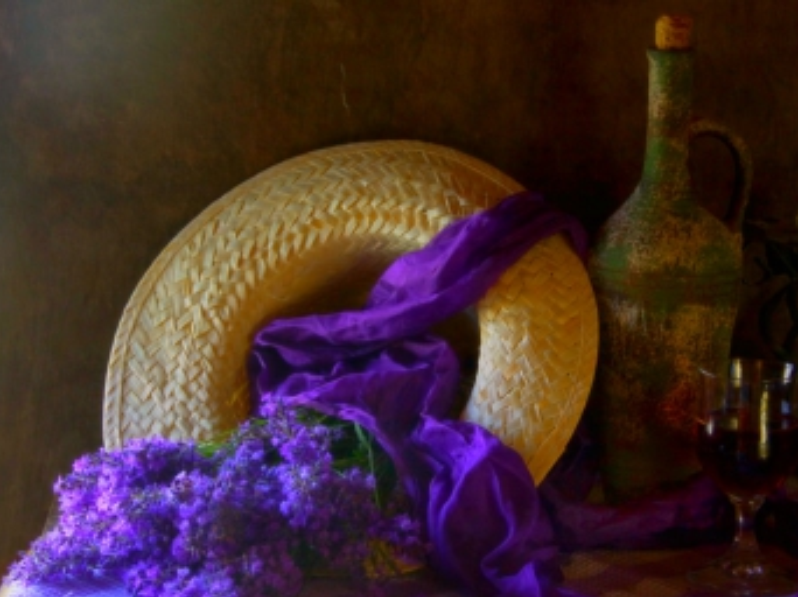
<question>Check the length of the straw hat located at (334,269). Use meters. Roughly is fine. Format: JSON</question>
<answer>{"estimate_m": 0.3}</answer>
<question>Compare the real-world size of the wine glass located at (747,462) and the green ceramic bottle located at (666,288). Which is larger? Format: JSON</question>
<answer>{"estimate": "green ceramic bottle"}</answer>
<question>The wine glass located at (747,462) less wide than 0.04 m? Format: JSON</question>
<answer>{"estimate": false}</answer>
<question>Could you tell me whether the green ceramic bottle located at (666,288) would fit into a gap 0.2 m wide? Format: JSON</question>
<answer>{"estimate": true}</answer>
